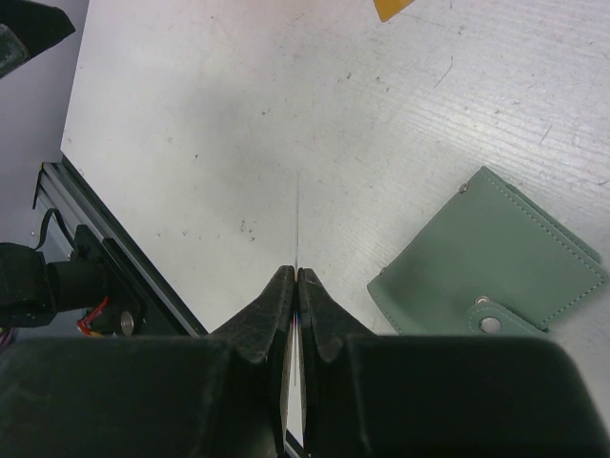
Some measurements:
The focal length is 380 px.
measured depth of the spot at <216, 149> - 35.8 centimeters.
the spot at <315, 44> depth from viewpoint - 28.4 centimeters.
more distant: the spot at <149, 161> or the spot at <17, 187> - The spot at <17, 187>.
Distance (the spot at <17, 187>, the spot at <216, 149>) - 49.4 centimeters.
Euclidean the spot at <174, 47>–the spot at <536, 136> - 36.1 centimeters.
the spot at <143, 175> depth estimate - 44.2 centimeters.
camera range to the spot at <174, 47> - 39.9 centimeters.
